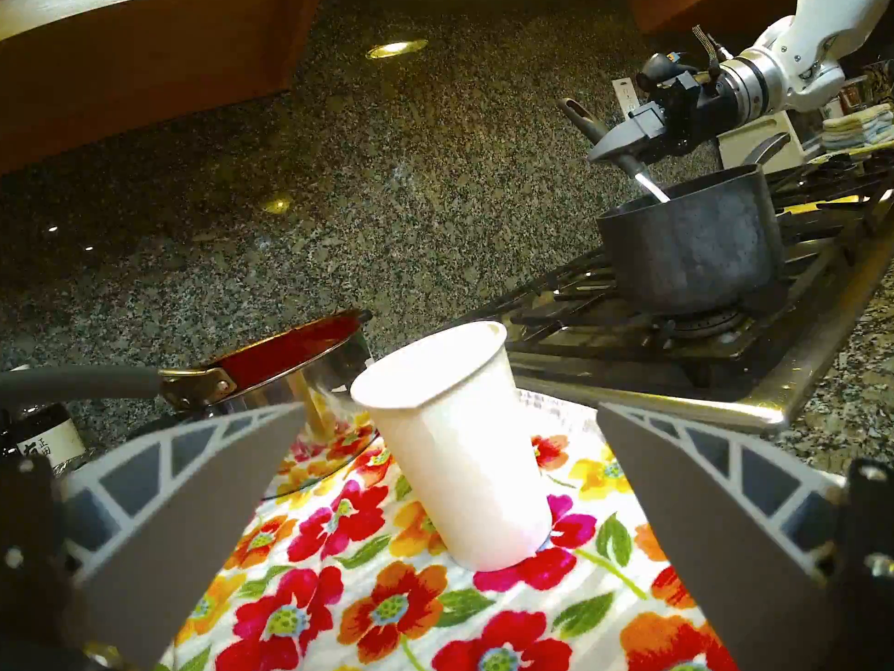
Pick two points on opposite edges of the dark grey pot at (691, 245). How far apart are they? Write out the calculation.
Physical span ≈ 13.8 cm
Edge pixels: (606, 256), (779, 230)
Span in the image = √((779 - 606)² + (256 - 230)²) = 175 px
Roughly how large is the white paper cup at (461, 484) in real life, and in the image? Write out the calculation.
Physical span ≈ 12.8 cm
Edge pixels: (422, 338), (485, 571)
Span in the image = √((485 - 422)² + (571 - 338)²) = 241 px
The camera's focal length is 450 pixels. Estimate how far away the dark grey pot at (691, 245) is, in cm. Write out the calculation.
Depth = focal length × physical span / span in the image = 450 × 13.8 / 175 = 35.5 cm
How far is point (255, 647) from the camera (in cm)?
20.1
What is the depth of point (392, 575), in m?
0.23
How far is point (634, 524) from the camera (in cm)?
20.3
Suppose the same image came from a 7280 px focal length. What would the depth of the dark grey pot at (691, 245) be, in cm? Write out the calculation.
Depth = focal length × physical span / span in the image = 7280 × 13.8 / 175 = 574.1 cm
